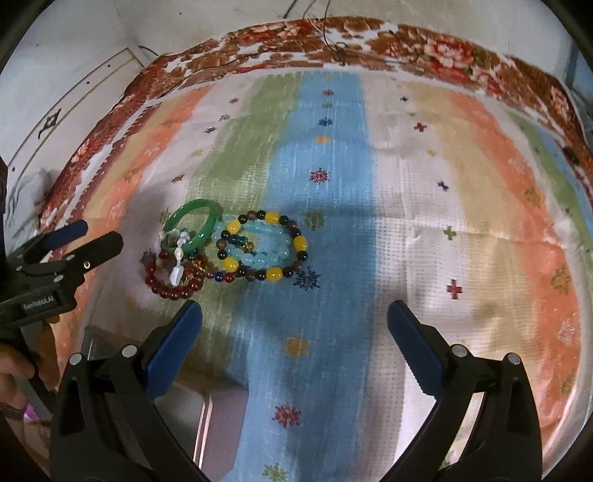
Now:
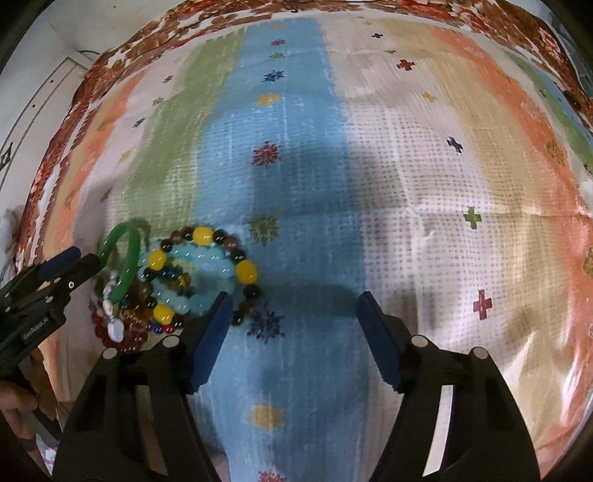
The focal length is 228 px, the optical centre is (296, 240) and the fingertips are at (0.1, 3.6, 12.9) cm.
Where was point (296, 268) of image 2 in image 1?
[332, 246]
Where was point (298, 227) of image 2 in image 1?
[336, 222]
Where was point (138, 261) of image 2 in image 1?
[214, 226]
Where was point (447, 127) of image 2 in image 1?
[440, 174]
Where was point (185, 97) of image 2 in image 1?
[255, 122]
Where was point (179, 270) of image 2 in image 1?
[244, 239]
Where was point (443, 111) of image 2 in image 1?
[439, 163]
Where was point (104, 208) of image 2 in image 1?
[175, 187]
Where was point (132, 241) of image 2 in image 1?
[212, 212]
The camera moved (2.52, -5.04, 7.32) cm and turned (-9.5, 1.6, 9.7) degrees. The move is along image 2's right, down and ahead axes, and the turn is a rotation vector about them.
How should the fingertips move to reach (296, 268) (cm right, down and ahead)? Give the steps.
In image 1: (332, 246)
Lens distortion: small
Corrected for the turn = (332, 246) rotated by (9.5, -1.6, -9.7) degrees = (323, 203)
Parallax in y = 203 - 268 = -65 px
Pixels from centre = 203 - 240 = -37 px
Depth = (focal length * move down - pixels from centre * move ahead) / parallax = (228 * (-5.04) - (-37) * 7.32) / (-65) = (-1149.12 - (-270.84)) / (-65) = -878.28 / (-65) = 13.5 cm
Right of the camera = (x - centre x) * depth / focal length = (296 - 296) * 13.5 / 228 = 0.0 cm
Down from the camera = (y - centre y) * depth / focal length = (268 - 240) * 13.5 / 228 = 1.7 cm
From the fingertips = (right, down, depth) - fingertips = (0.0, 1.7, 13.5) - (0.1, 3.6, 12.9) = (-0.1, -1.9, 0.6) cm
Between the fingers? maybe
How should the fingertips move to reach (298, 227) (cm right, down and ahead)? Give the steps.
In image 1: (336, 222)
Lens distortion: small
Corrected for the turn = (336, 222) rotated by (9.5, -1.6, -9.7) degrees = (324, 177)
Parallax in y = 177 - 227 = -50 px
Pixels from centre = 177 - 240 = -63 px
Depth = (focal length * move down - pixels from centre * move ahead) / parallax = (228 * (-5.04) - (-63) * 7.32) / (-50) = (-1149.12 - (-461.16)) / (-50) = -687.96 / (-50) = 13.8 cm
Right of the camera = (x - centre x) * depth / focal length = (298 - 296) * 13.8 / 228 = 0.1 cm
Down from the camera = (y - centre y) * depth / focal length = (227 - 240) * 13.8 / 228 = -0.8 cm
From the fingertips = (right, down, depth) - fingertips = (0.1, -0.8, 13.8) - (0.1, 3.6, 12.9) = (0.0, -4.4, 0.9) cm
Between the fingers? no
